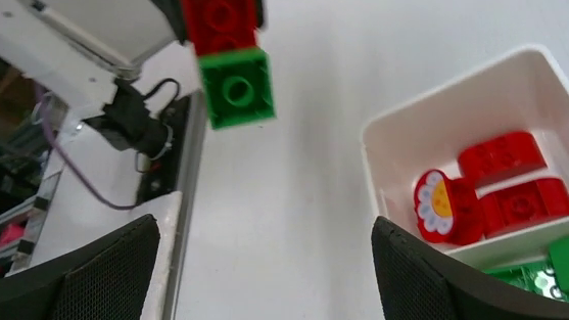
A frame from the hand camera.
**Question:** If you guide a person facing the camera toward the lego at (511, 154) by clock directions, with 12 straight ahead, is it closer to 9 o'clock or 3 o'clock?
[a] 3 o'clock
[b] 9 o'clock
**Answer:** b

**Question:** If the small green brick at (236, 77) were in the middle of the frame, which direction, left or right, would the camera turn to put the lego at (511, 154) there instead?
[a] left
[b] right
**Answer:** b

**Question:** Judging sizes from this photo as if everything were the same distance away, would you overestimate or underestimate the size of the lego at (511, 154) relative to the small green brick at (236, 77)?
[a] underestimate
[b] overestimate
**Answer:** a

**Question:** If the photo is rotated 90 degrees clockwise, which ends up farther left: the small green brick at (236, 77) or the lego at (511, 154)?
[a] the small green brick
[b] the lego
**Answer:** b

